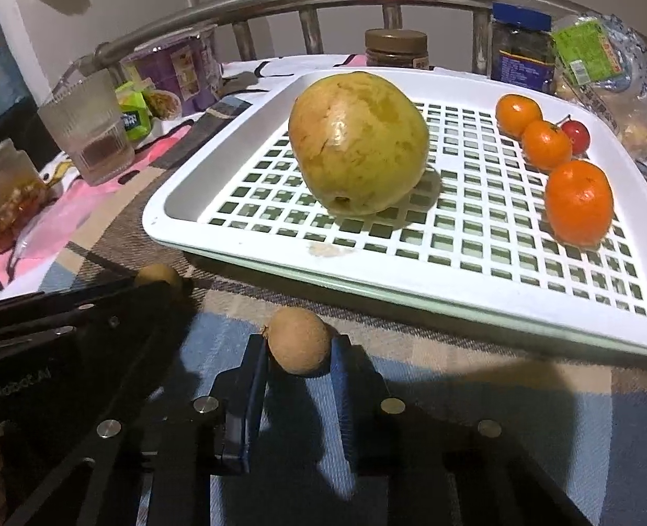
depth order the tray at (403, 297) vs the point at (480, 98) - farther: The point at (480, 98).
camera depth of the point at (542, 445): 92 mm.
the point at (398, 20) depth estimate: 391 mm.
the point at (467, 205) z-depth: 168 mm.
the point at (125, 391) or the point at (227, 197) nearer camera: The point at (125, 391).
